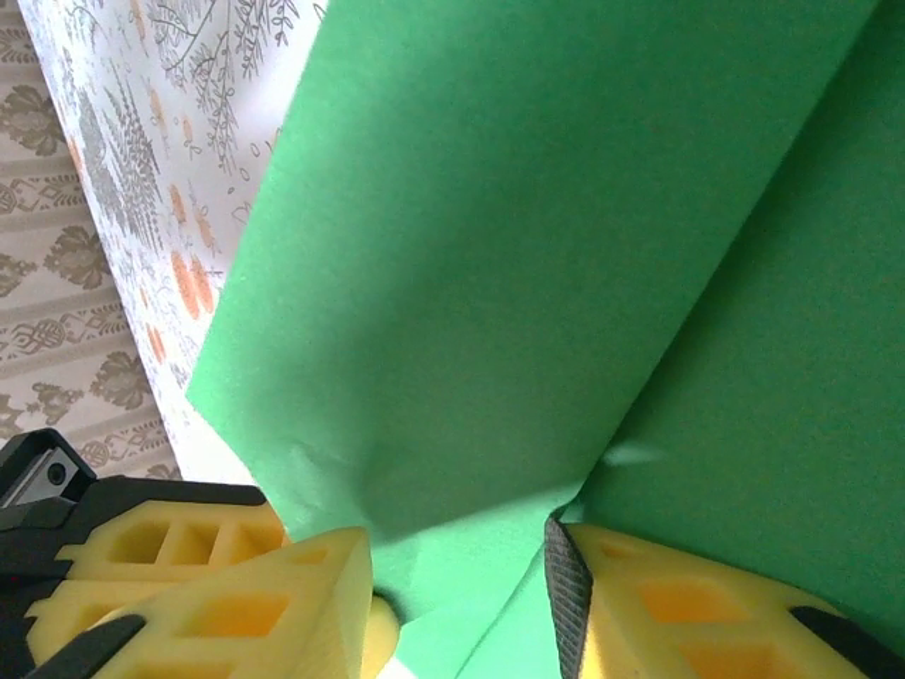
You point straight at the green paper near 506,194 after moving 0.005m right and 0.059m up.
